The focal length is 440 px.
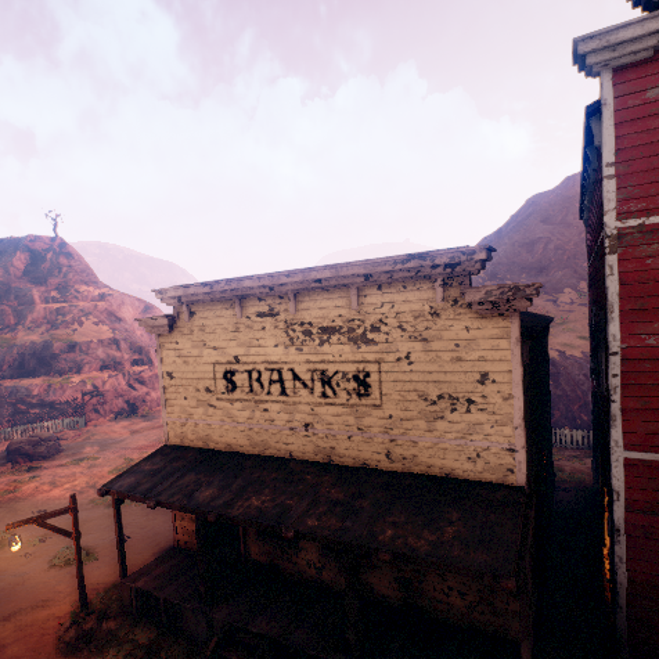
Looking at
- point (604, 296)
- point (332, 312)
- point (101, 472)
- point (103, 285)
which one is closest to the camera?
point (604, 296)

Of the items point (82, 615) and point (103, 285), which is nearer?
point (82, 615)

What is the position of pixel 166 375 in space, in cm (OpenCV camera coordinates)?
(-493, 143, 1318)

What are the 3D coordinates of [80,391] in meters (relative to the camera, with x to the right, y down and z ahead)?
(-21.52, 5.40, 37.42)

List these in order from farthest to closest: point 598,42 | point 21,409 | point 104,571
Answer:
point 21,409
point 104,571
point 598,42

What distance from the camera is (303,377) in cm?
1086

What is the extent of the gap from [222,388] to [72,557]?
9127 mm

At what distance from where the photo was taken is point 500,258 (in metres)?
51.8

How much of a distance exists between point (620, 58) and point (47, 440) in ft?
108

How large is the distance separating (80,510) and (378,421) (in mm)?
16309

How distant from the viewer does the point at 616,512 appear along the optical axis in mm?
7994

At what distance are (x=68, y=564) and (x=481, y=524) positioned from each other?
14.2 meters

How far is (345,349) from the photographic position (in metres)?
10.3

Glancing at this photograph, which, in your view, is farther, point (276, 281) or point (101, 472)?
point (101, 472)

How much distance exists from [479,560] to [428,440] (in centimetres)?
279

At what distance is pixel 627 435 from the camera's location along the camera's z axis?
7893 mm

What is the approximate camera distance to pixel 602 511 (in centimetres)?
1228

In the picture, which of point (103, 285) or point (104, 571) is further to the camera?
point (103, 285)

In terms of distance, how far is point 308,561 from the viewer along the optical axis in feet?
36.5

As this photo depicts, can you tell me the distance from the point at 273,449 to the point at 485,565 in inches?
237

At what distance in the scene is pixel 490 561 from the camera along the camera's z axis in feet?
22.7

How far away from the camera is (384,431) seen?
32.6ft

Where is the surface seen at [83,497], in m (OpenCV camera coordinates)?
(-11.77, 8.08, 20.51)
